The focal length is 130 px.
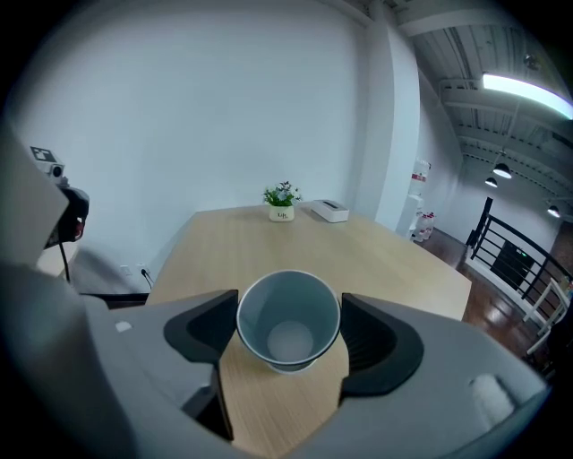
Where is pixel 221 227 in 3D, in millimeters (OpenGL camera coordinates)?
(-304, 3, -587)

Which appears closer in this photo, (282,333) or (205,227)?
(282,333)

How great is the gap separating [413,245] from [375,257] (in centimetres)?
28.6

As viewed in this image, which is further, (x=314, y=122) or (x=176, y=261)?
(x=314, y=122)

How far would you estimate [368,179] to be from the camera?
3.288 feet

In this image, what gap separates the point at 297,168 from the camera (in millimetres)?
868

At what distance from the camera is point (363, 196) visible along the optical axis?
1.080 meters

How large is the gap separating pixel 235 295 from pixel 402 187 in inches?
57.28

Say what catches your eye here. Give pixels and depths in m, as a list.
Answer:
- cup [288,319]: 0.108 m

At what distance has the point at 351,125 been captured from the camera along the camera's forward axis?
0.833m

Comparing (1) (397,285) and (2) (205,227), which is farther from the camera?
(2) (205,227)

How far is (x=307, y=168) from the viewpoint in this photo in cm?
88.7

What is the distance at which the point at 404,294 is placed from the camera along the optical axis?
0.280 meters

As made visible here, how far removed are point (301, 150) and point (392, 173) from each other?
73.6cm

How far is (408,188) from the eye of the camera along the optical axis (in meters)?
1.016

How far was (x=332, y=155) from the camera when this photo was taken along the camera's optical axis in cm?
90.0

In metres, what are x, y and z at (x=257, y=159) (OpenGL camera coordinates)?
(-0.183, 0.418, -0.760)

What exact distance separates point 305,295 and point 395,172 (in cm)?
124.1
